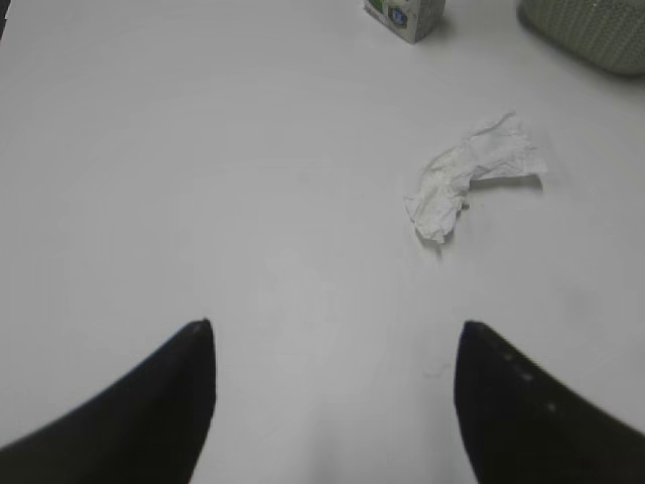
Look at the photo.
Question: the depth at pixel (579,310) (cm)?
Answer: The depth of pixel (579,310) is 33.6 centimetres.

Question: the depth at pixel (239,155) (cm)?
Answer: The depth of pixel (239,155) is 40.2 centimetres.

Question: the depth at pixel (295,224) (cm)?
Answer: The depth of pixel (295,224) is 37.4 centimetres.

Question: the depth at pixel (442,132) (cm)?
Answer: The depth of pixel (442,132) is 39.9 centimetres.

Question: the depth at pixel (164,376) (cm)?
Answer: The depth of pixel (164,376) is 9.1 centimetres.

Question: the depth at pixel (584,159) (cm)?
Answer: The depth of pixel (584,159) is 38.2 centimetres.

